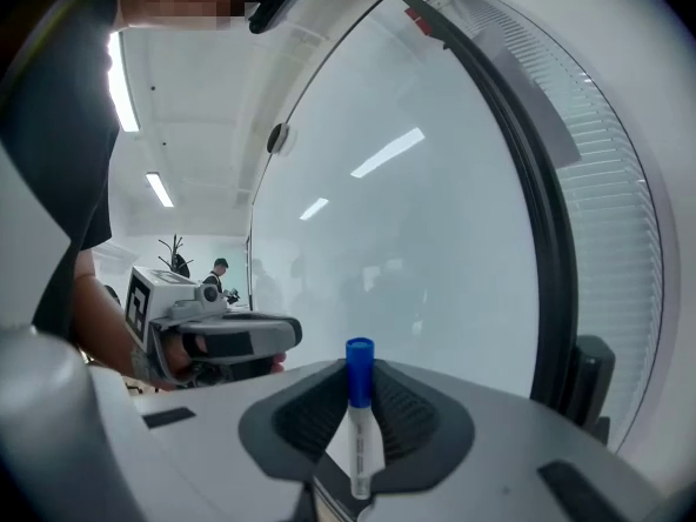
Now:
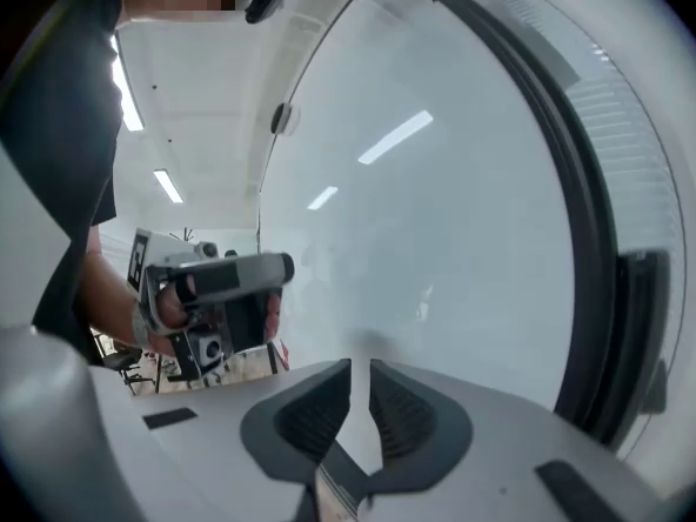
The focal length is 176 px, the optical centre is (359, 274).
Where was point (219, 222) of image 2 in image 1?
[208, 229]
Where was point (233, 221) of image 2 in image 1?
[223, 228]
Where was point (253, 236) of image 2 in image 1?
[242, 244]
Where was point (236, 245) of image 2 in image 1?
[225, 251]
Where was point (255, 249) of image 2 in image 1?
[245, 258]
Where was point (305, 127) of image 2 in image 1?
[302, 153]
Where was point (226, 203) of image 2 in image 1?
[217, 210]
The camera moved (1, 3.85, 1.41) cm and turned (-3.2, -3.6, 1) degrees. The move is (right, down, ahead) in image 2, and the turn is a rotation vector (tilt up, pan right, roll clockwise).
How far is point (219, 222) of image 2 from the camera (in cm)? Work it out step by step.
Match in image 1: (208, 229)
Lens distortion: too large to triangulate
Estimated depth ~ 367.4 cm
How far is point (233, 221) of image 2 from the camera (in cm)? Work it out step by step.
Match in image 1: (223, 228)
Lens distortion: too large to triangulate
Estimated depth ~ 389.0 cm
